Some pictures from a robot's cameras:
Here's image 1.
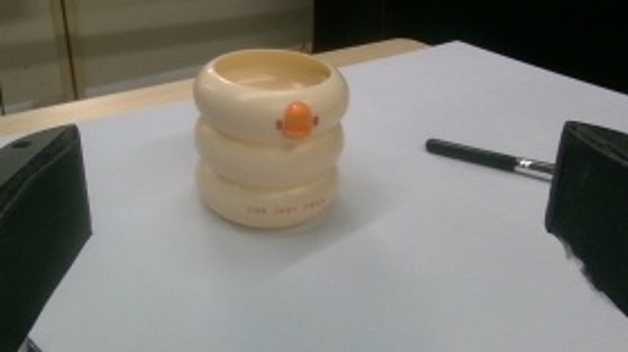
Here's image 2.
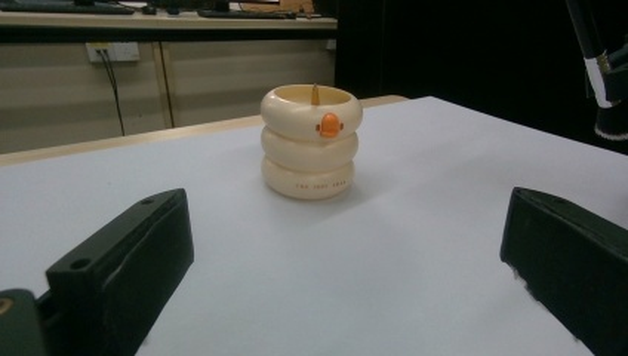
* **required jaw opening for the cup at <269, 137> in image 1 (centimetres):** 9.6
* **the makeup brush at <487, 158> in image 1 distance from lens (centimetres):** 40.7
